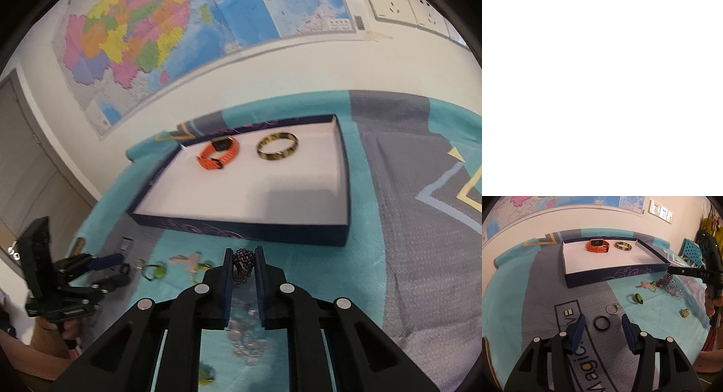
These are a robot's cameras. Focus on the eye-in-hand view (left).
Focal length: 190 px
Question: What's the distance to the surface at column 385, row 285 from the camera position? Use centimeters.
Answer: 9.8 centimeters.

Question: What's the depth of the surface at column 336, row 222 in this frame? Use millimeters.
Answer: 150 millimeters.

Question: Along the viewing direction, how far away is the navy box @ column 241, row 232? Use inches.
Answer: 6.5 inches.

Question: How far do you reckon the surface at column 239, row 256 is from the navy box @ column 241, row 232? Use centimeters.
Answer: 4.5 centimeters.

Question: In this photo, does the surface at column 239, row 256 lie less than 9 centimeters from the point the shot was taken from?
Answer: No.

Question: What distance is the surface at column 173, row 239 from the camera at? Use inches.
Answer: 8.5 inches.

